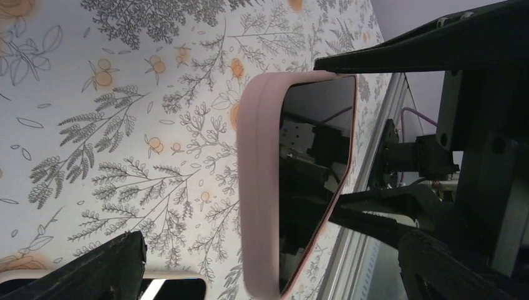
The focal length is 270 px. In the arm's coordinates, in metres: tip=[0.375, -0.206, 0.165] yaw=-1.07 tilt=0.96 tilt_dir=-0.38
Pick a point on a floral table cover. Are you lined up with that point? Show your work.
Floral table cover: at (127, 72)
Going straight down, the gripper lands at: (270, 247)
Gap right in the picture ≈ 0.002 m
Gap up in the picture ≈ 0.110 m
Picture right, in the arm's axes = (cos(yaw), sin(yaw)) = (cos(-1.07), sin(-1.07)) = (0.480, -0.877)
Picture up, in the arm's axes = (-sin(yaw), cos(yaw)) = (0.877, 0.480)
Move = gap right * picture right + gap up * picture up = 0.002 * (0.480, -0.877) + 0.110 * (0.877, 0.480) = (0.097, 0.051) m
Goal = tip + move = (0.375, -0.206) + (0.097, 0.051) = (0.472, -0.155) m
Distance to move = sqrt(0.097^2 + 0.051^2) = 0.110 m
Lined up (within 0.02 m)? 0.110 >= 0.02, so no
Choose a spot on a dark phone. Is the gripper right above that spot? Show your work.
Dark phone: at (186, 289)
Going straight down, the gripper lands at: (270, 247)
Gap right in the picture ≈ 0.053 m (measured parallel to the ground, though from here the point appears left of the landing spot)
Gap up in the picture ≈ -0.067 m
Picture right, in the arm's axes = (cos(yaw), sin(yaw)) = (cos(-1.07), sin(-1.07)) = (0.480, -0.877)
Picture up, in the arm's axes = (-sin(yaw), cos(yaw)) = (0.877, 0.480)
Move = gap right * picture right + gap up * picture up = 0.053 * (0.480, -0.877) + (-0.067) * (0.877, 0.480) = (-0.033, -0.079) m
Goal = tip + move = (0.375, -0.206) + (-0.033, -0.079) = (0.342, -0.285) m
Distance to move = sqrt((-0.033)^2 + (-0.079)^2) = 0.086 m
Lined up (within 0.02 m)? 0.086 >= 0.02, so no
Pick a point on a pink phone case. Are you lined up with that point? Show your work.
Pink phone case: at (269, 85)
Going straight down, the gripper lands at: (270, 247)
Gap right in the picture ≈ -0.012 m
Gap up in the picture ≈ 0.053 m
Picture right, in the arm's axes = (cos(yaw), sin(yaw)) = (cos(-1.07), sin(-1.07)) = (0.480, -0.877)
Picture up, in the arm's axes = (-sin(yaw), cos(yaw)) = (0.877, 0.480)
Move = gap right * picture right + gap up * picture up = -0.012 * (0.480, -0.877) + 0.053 * (0.877, 0.480) = (0.041, 0.036) m
Goal = tip + move = (0.375, -0.206) + (0.041, 0.036) = (0.416, -0.170) m
Distance to move = sqrt(0.041^2 + 0.036^2) = 0.055 m
Lined up (within 0.02 m)? 0.055 >= 0.02, so no
